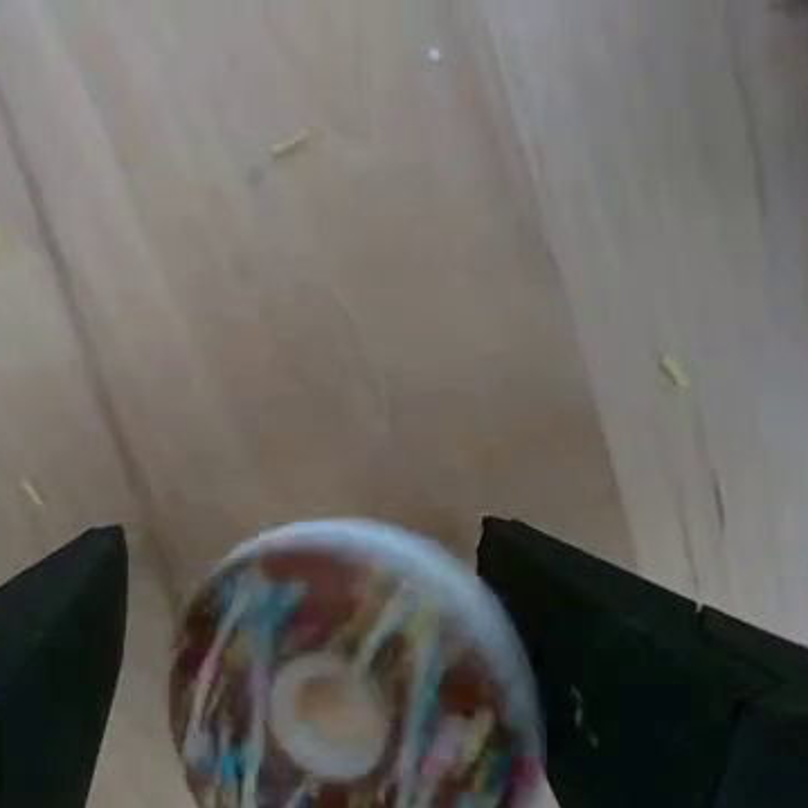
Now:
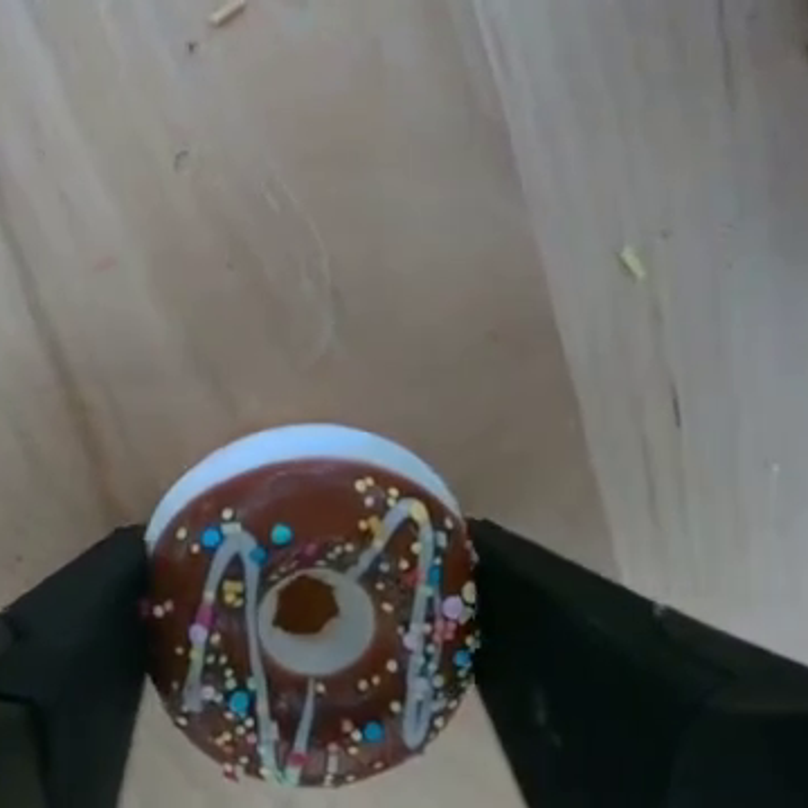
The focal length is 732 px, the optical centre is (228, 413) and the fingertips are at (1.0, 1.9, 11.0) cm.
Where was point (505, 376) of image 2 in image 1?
[549, 472]
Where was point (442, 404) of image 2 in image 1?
[488, 494]
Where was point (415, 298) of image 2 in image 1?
[463, 397]
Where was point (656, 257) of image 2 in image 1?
[696, 366]
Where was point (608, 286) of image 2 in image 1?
[649, 389]
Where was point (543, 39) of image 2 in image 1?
[584, 166]
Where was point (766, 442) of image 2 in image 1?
out of view
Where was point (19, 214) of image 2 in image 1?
[92, 320]
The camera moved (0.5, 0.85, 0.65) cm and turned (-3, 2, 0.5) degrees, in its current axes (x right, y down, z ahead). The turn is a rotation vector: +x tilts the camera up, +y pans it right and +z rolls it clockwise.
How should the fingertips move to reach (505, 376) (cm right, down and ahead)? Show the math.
Same point in image 1: (549, 472)
Lens distortion: small
Without the rotation = (549, 472) rotated by (3, -2, -0.5) degrees = (518, 430)
Shift in y = 430 - 376 = 54 px
Pixels from centre = 430 - 413 = 17 px
Depth = (focal length * move down - pixels from centre * move ahead) / shift = (732 * 0.85 - 17 * 0.65) / 54 = (622.2 - 11.05) / 54 = 611.15 / 54 = 11.3 cm
Right of the camera = (x - centre x) * depth / focal length = (505 - 228) * 11.3 / 732 = 4.3 cm
Down from the camera = (y - centre y) * depth / focal length = (376 - 413) * 11.3 / 732 = -0.6 cm
Offset = (right, down, depth) - fingertips = (4.3, -0.6, 11.3) - (1.0, 1.9, 11.0) = (3.3, -2.5, 0.3) cm
Between the fingers? no
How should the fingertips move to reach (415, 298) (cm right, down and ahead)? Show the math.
Same point in image 1: (463, 397)
Lens distortion: small
Without the rotation = (463, 397) rotated by (3, -2, -0.5) degrees = (435, 357)
Shift in y = 357 - 298 = 59 px
Pixels from centre = 357 - 413 = -56 px
Depth = (focal length * move down - pixels from centre * move ahead) / shift = (732 * 0.85 - (-56) * 0.65) / 59 = (622.2 - (-36.4)) / 59 = 658.6 / 59 = 11.2 cm
Right of the camera = (x - centre x) * depth / focal length = (415 - 228) * 11.2 / 732 = 2.9 cm
Down from the camera = (y - centre y) * depth / focal length = (298 - 413) * 11.2 / 732 = -1.8 cm
Offset = (right, down, depth) - fingertips = (2.9, -1.8, 11.2) - (1.0, 1.9, 11.0) = (1.9, -3.7, 0.2) cm
Between the fingers? no
